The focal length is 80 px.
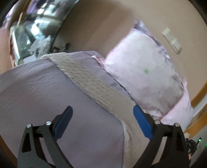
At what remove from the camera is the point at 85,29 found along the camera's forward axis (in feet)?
1.641

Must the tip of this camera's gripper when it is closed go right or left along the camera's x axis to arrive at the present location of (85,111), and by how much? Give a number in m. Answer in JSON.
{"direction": "left", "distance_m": 0.041}

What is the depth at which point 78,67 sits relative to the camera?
261 mm

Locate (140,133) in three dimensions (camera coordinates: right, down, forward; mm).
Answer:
(148, 192, 245)

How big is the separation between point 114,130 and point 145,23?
602 mm

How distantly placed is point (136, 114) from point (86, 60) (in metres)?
0.308

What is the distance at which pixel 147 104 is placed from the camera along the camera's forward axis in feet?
1.221

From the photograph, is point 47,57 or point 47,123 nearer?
point 47,123

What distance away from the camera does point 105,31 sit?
1.515 feet

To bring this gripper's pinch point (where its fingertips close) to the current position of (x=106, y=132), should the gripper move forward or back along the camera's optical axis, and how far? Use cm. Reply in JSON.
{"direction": "forward", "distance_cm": 4.1}

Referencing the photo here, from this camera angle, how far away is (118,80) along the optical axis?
380 millimetres

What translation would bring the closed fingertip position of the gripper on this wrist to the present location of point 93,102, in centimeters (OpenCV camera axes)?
(-2.5, 1.6, 8.5)

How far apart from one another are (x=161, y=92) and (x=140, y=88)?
125 mm

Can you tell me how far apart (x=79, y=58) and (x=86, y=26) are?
0.379m

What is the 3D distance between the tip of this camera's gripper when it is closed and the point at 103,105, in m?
0.095

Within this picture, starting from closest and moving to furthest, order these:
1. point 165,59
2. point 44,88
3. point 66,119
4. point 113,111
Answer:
point 66,119, point 44,88, point 113,111, point 165,59

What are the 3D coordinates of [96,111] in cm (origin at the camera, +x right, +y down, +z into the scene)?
(-1.7, 7.1, 19.9)

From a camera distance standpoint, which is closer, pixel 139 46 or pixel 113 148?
pixel 113 148

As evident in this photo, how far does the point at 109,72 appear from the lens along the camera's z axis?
39.0 cm

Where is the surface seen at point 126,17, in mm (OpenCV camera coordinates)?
(156, -442, 375)

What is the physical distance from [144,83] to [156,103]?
148 mm

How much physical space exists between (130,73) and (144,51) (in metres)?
0.136

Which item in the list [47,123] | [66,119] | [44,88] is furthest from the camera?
[44,88]

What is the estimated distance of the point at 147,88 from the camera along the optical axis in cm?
34.2

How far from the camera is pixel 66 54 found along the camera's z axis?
0.865 feet

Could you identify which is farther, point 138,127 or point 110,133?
point 138,127

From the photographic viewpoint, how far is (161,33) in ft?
1.129
